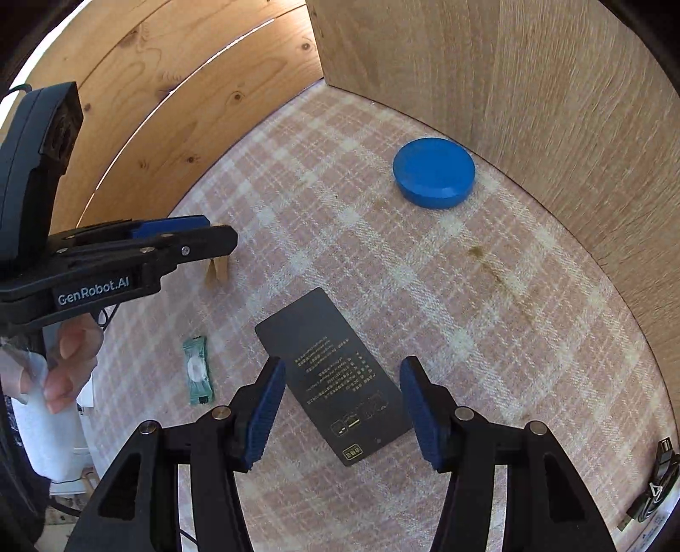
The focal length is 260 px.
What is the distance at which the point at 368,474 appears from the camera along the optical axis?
4.54 inches

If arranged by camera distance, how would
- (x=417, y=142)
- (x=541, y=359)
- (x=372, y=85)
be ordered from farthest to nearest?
(x=372, y=85) → (x=417, y=142) → (x=541, y=359)

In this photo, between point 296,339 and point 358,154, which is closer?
point 296,339

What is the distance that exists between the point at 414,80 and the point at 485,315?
0.159m

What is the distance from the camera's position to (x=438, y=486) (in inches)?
4.02

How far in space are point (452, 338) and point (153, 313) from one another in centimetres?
23.9

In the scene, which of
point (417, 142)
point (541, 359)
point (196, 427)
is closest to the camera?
point (196, 427)

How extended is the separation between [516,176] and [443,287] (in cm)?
8.8

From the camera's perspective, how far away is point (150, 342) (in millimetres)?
192

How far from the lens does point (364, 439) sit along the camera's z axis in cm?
12.1

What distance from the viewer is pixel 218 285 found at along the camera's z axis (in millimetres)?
177

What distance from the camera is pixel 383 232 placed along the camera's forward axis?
0.482 feet

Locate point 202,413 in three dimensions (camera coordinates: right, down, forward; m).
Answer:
(-0.097, 0.088, 0.156)

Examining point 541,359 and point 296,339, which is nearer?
point 541,359

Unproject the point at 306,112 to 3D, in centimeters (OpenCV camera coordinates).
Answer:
(-2.9, -16.5, 20.1)

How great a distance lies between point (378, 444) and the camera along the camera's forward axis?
0.119 meters

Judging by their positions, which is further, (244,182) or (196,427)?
(244,182)

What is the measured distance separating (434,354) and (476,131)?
0.137 m

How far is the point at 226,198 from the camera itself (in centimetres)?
20.0

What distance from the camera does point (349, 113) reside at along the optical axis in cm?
18.4

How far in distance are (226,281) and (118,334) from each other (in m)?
0.183

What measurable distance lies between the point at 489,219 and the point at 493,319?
57mm

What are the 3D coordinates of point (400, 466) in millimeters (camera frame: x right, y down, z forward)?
(32, 91, 112)
